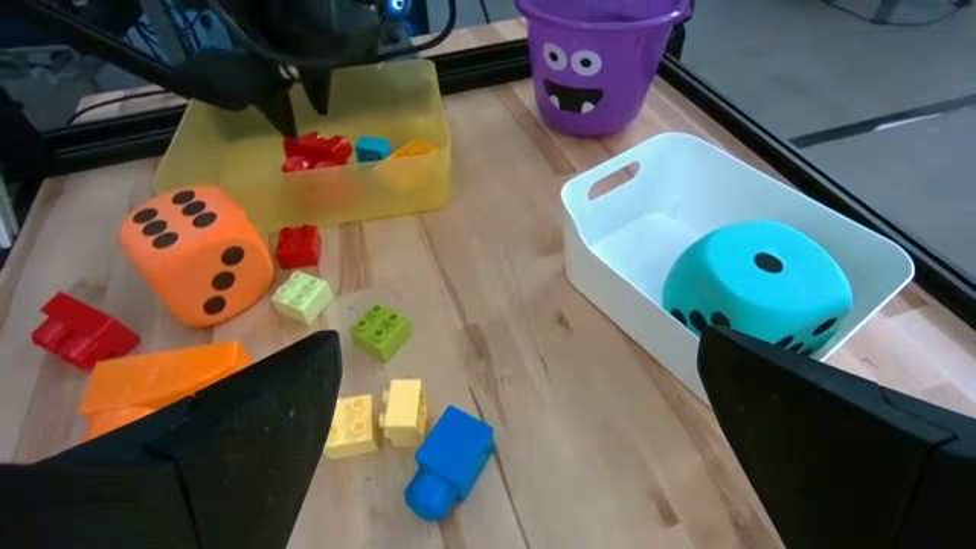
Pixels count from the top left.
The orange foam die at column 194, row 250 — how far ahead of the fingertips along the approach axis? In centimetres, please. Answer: 22.7 cm
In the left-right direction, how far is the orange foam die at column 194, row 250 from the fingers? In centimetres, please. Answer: left: 21.3 cm
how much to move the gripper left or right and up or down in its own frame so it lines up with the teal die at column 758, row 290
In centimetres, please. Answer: right: 14.5 cm and down: 5.4 cm
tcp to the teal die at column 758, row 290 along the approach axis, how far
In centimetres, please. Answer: 16.6 cm
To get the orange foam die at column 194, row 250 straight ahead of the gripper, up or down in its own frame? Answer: down
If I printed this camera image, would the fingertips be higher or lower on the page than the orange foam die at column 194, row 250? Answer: lower
